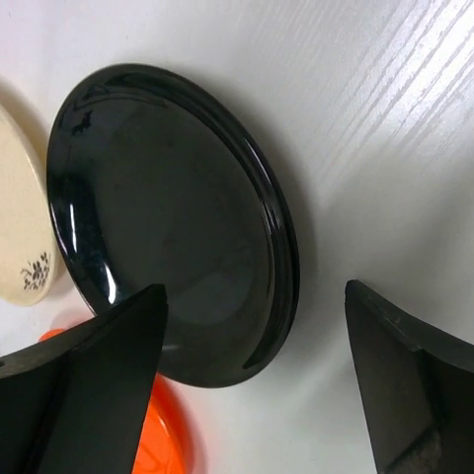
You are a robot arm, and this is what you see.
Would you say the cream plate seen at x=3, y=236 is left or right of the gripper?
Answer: left
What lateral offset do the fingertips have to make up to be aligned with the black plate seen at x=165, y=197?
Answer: 4.3 cm left
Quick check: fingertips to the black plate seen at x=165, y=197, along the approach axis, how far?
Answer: 5.0 cm
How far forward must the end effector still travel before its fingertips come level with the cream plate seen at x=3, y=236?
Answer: 10.0 cm
